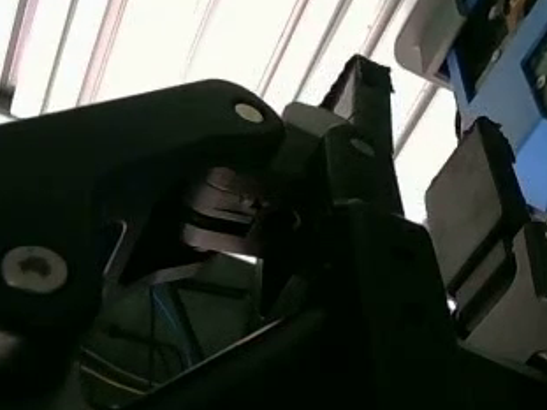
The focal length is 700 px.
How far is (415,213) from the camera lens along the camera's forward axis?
0.40m

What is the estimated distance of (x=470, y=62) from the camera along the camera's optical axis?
27.2cm

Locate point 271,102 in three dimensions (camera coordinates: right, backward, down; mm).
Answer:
(0, -373, -54)

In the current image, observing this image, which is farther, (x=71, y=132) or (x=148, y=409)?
(x=71, y=132)

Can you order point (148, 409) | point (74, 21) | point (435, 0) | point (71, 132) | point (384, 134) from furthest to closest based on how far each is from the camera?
point (74, 21)
point (435, 0)
point (384, 134)
point (71, 132)
point (148, 409)

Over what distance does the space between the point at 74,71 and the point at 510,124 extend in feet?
0.82

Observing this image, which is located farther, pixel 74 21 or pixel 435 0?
pixel 74 21

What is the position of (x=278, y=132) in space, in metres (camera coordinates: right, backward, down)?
(0.001, -0.114, -0.012)

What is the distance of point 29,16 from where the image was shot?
367mm

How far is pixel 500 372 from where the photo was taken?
0.292 ft

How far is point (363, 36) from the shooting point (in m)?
0.34

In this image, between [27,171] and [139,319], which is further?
[139,319]

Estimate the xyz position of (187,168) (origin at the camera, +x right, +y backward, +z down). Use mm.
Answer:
(-12, -102, -5)

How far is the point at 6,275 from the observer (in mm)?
73

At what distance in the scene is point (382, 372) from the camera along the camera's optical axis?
73 mm

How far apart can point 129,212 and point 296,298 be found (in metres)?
0.03

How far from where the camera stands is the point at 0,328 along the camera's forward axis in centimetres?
6.8

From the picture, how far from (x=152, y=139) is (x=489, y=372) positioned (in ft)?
0.18

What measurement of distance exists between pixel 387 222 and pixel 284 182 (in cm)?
2.5

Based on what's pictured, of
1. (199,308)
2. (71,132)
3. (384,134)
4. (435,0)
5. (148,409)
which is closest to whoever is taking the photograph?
(148,409)

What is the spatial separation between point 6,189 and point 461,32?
0.25 metres

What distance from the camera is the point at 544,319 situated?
0.332 ft
